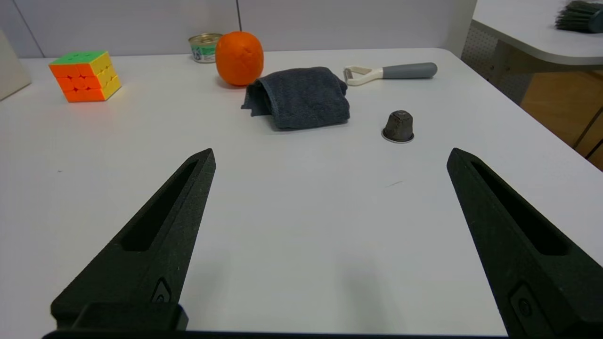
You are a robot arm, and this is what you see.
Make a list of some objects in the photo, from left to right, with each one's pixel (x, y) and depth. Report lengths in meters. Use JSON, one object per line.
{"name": "rubik's cube", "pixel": [90, 76], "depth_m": 0.422}
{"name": "small tin can", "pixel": [203, 45], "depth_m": 0.548}
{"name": "orange fruit", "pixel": [239, 55], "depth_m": 0.426}
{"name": "dark gray towel", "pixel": [313, 97], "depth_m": 0.358}
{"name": "gray handled peeler", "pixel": [423, 70], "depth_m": 0.469}

